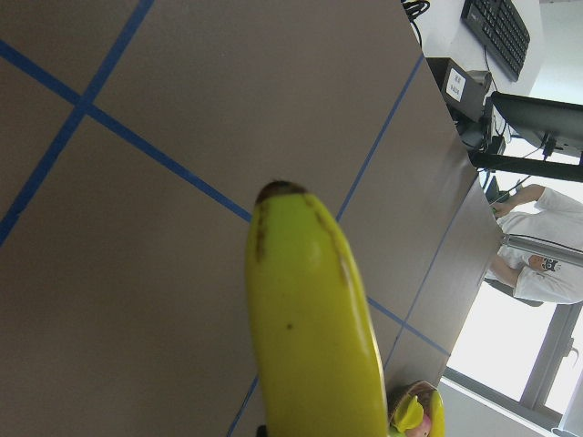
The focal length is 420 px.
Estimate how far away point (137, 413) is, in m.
0.478
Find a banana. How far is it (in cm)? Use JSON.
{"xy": [312, 334], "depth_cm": 13.1}
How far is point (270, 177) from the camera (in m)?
0.531
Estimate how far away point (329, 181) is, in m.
0.619
